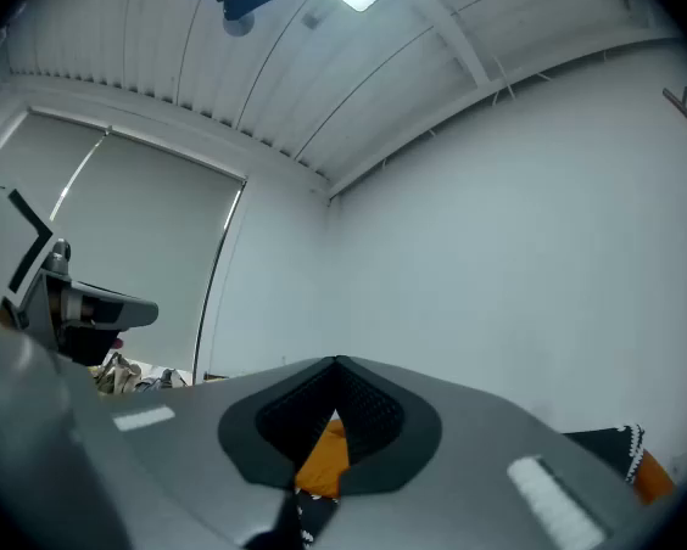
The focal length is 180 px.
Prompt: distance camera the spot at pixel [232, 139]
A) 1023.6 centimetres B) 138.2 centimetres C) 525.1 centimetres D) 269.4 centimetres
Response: B) 138.2 centimetres

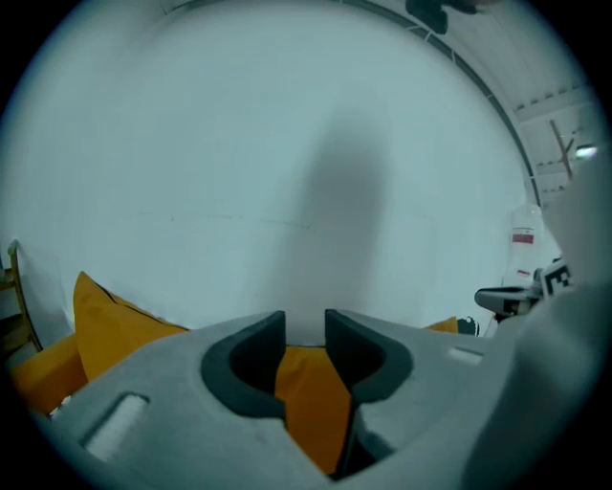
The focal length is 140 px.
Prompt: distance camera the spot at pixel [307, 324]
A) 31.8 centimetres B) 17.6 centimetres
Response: A) 31.8 centimetres

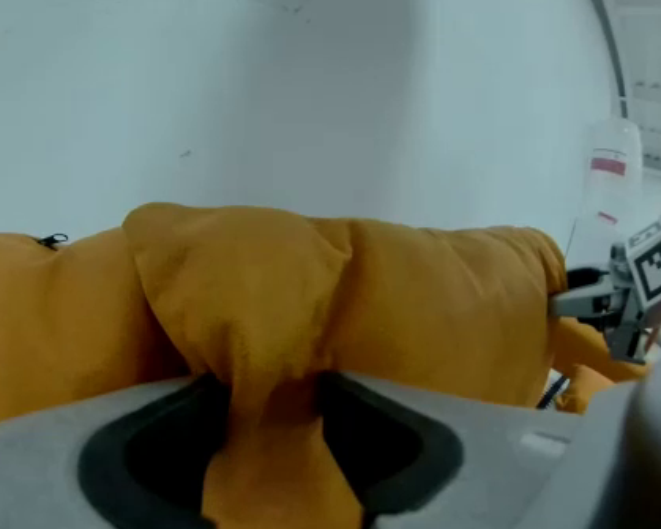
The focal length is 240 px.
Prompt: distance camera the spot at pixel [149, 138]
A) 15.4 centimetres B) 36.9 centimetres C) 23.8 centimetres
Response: A) 15.4 centimetres

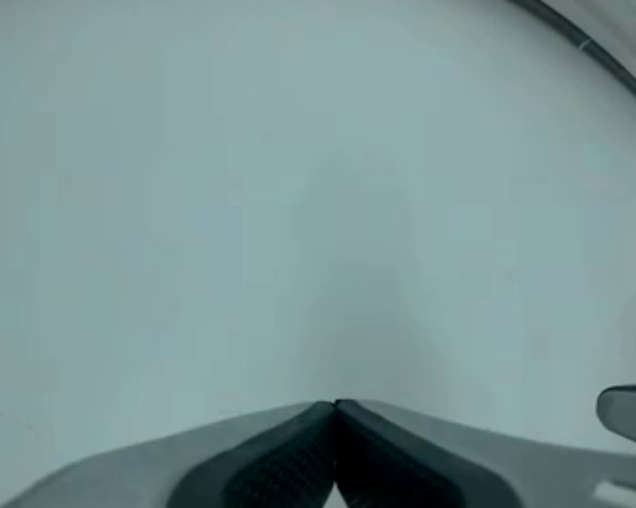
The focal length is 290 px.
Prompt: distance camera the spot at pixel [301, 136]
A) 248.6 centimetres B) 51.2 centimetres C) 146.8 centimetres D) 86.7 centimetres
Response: B) 51.2 centimetres

